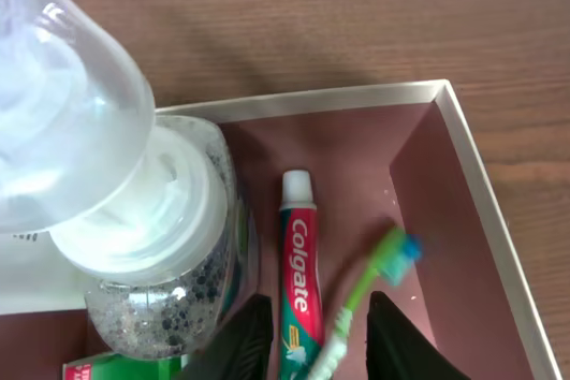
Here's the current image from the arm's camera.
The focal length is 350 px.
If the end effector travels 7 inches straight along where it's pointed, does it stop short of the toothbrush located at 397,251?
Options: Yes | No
No
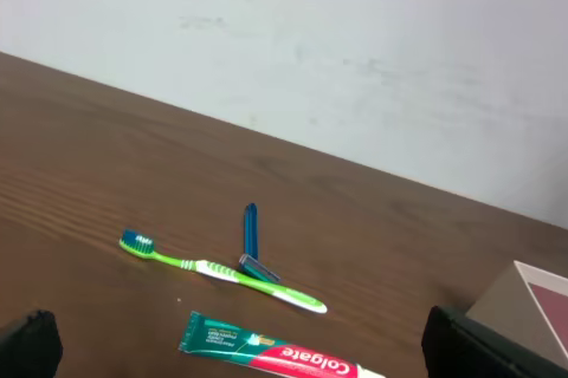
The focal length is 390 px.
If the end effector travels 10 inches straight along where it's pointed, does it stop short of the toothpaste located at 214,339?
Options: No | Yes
No
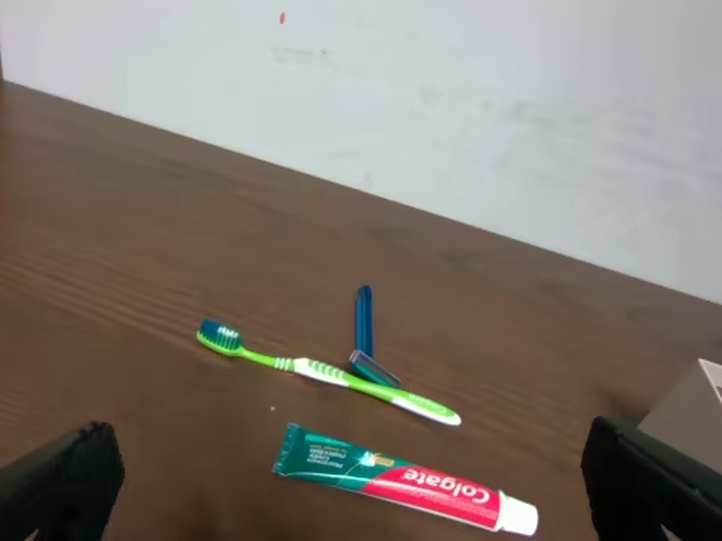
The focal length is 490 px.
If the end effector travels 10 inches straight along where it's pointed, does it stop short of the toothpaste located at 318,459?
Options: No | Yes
No
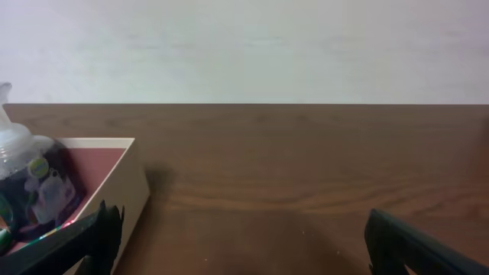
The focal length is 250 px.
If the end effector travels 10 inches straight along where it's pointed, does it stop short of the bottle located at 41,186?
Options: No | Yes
No
